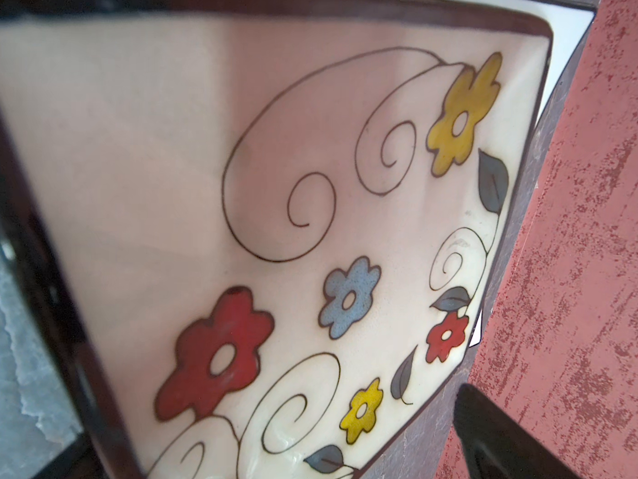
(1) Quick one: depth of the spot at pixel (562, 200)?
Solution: 33.7 cm or so.
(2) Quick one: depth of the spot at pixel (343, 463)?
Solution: Approximately 17.7 cm.
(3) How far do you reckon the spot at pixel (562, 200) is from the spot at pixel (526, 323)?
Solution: My estimate is 14.6 cm.
